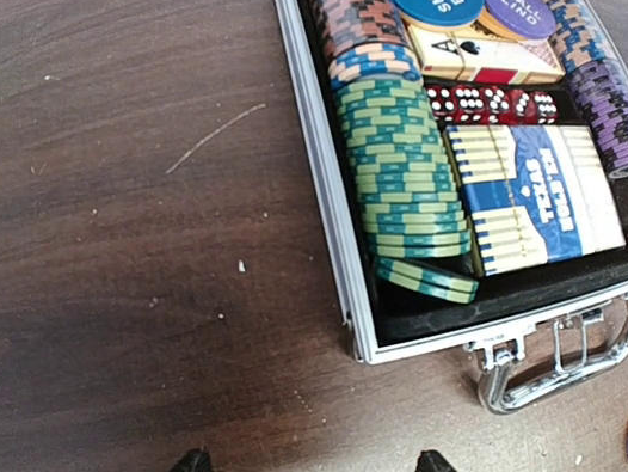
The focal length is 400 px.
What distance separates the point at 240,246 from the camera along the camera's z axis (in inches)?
6.44

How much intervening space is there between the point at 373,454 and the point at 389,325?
2.49 inches

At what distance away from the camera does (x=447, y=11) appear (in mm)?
167

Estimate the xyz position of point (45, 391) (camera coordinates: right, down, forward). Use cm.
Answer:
(-11.6, 6.5, 13.8)

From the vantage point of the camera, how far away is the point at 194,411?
0.14 m

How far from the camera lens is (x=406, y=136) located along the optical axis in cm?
13.7

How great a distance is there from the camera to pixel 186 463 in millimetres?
79

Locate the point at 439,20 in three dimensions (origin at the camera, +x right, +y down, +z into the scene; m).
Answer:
(0.059, -0.102, 0.166)

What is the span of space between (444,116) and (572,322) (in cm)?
12.1

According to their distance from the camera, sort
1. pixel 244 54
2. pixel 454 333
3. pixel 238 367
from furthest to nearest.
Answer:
pixel 244 54 → pixel 238 367 → pixel 454 333

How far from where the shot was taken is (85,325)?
0.15 m

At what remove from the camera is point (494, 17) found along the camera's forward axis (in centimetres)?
17.5

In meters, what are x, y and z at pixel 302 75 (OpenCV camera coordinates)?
(-0.004, -0.066, 0.157)

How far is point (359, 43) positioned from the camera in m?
0.15

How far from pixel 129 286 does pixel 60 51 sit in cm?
14.4

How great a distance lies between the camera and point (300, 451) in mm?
145

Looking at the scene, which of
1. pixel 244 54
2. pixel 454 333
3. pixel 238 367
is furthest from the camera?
pixel 244 54

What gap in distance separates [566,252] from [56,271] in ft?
0.74

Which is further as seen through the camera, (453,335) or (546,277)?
(546,277)

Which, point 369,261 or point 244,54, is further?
point 244,54

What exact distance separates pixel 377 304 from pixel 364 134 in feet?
0.20

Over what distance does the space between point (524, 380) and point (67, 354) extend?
204 millimetres

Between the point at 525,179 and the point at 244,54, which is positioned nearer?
the point at 525,179
